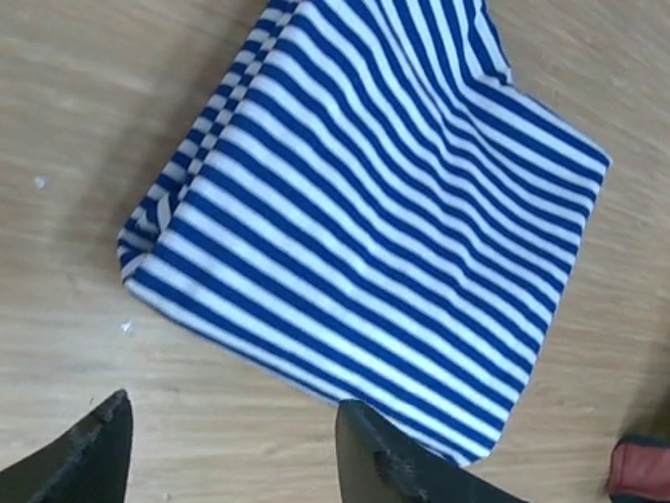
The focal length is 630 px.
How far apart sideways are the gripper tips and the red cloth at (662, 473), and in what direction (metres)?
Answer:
right 0.301
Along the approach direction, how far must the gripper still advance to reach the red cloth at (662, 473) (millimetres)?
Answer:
126
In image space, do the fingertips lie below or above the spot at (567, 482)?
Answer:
above
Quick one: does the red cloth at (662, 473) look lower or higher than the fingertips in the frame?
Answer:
lower
